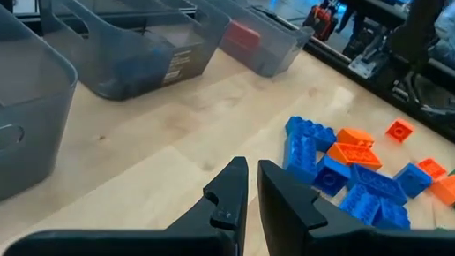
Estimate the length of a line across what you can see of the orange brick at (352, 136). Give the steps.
Real size ≈ 5.1 cm
Edges: (338, 134), (373, 139)
Size in pixels = √((373 − 338)² + (139 − 134)²) = 35 px
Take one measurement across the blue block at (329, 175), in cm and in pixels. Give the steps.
Real size ≈ 3.6 cm
Edges: (316, 169), (345, 184)
Size in pixels = √((345 − 316)² + (184 − 169)²) = 33 px
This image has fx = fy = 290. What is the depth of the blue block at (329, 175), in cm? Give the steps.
Depth = focal length × real size ÷ size in pixels = 290 × 3.6 ÷ 33 = 31.6 cm
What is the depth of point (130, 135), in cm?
26.9
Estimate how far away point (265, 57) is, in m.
0.48
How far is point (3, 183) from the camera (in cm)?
16.6
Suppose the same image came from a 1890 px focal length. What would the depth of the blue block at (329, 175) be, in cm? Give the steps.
Depth = focal length × real size ÷ size in pixels = 1890 × 3.6 ÷ 33 = 206.2 cm
